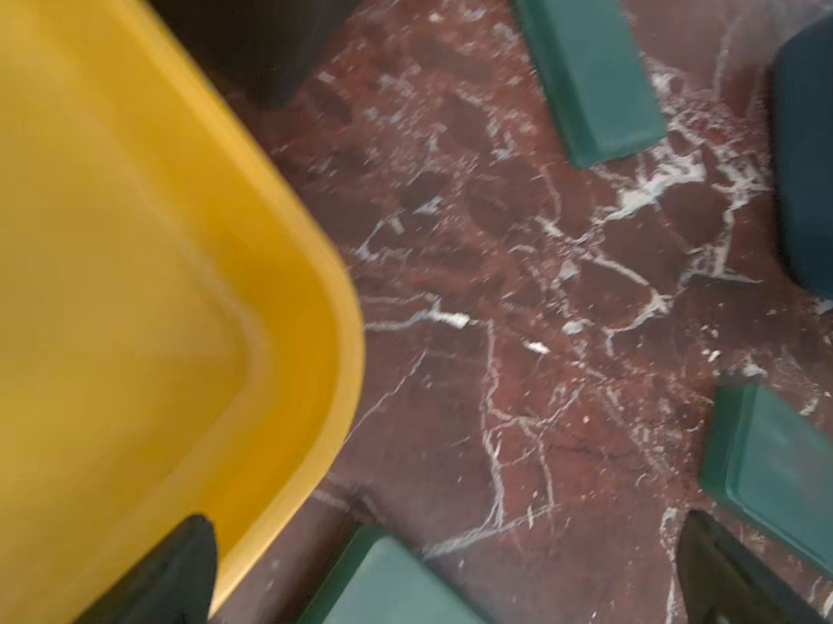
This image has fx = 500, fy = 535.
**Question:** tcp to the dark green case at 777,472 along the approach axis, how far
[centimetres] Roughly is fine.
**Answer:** Approximately 15 centimetres.

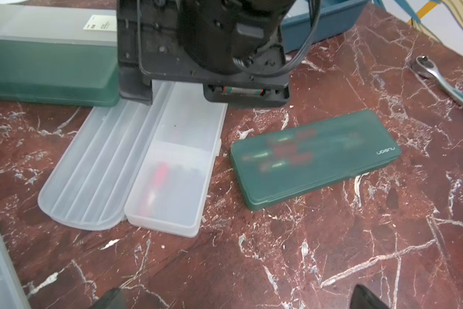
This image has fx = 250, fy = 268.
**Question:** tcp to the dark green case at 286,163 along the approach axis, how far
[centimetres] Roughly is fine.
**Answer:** Approximately 17 centimetres.

